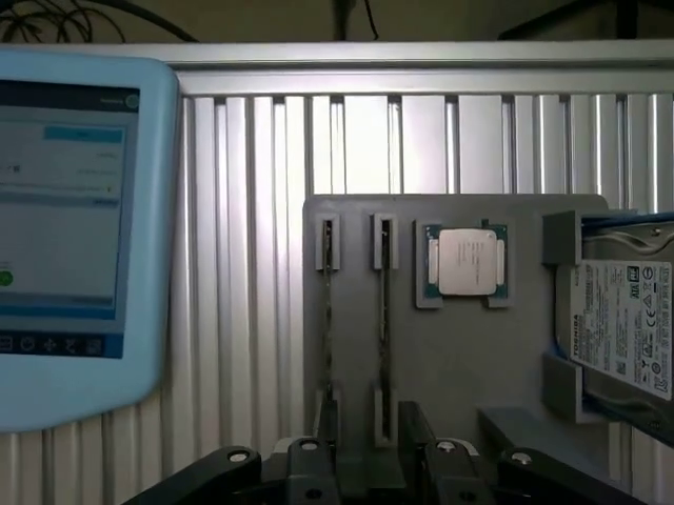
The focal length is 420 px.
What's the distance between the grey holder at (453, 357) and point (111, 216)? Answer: 23.6 centimeters
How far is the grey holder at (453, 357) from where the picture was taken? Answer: 27.8 centimeters
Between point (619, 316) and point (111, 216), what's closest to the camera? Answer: point (619, 316)
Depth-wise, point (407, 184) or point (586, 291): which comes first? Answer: point (586, 291)
